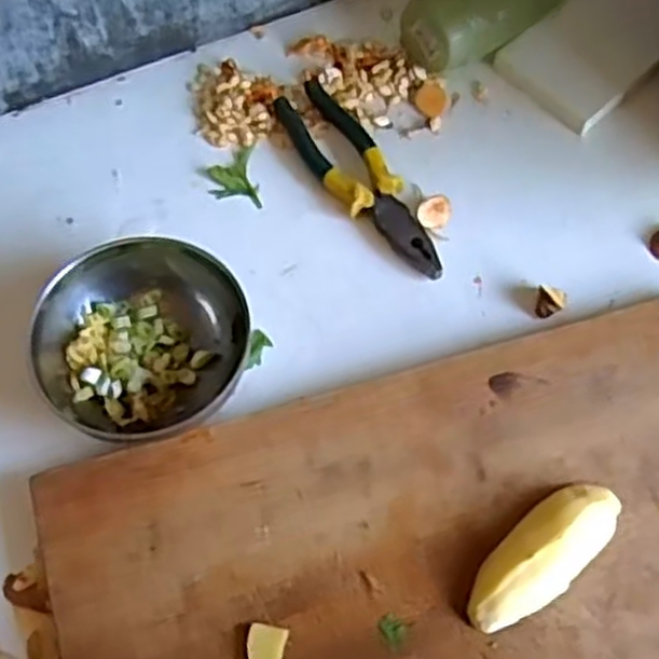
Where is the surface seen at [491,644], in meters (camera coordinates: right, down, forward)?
(0.099, 0.192, 0.513)

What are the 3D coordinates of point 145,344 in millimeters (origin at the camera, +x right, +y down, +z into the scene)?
(-130, 11, 603)

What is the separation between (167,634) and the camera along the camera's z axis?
0.511 m

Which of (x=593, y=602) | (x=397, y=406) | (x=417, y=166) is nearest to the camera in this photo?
(x=593, y=602)

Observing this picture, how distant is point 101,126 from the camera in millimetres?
705

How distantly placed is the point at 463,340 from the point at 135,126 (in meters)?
0.322

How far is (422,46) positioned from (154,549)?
446 mm

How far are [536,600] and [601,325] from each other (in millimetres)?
201

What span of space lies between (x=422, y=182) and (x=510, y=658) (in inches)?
14.24

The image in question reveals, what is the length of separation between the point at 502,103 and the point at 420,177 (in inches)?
4.17

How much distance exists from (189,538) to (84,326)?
171 millimetres

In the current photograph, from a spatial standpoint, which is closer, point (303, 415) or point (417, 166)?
point (303, 415)

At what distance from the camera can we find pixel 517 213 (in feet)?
2.212

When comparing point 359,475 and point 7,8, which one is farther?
point 7,8

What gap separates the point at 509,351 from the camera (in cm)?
59.4

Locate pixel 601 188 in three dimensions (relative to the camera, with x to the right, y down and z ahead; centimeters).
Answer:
(21.9, -11.4, 68.2)

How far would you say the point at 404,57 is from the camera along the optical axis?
2.360 feet

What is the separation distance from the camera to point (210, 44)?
29.28 inches

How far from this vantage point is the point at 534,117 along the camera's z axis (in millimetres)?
708

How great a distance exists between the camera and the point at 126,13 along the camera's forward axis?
67.8 cm

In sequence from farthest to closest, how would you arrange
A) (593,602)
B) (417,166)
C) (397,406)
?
(417,166) → (397,406) → (593,602)

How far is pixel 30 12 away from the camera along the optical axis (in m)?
0.639

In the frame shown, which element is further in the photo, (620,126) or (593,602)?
(620,126)
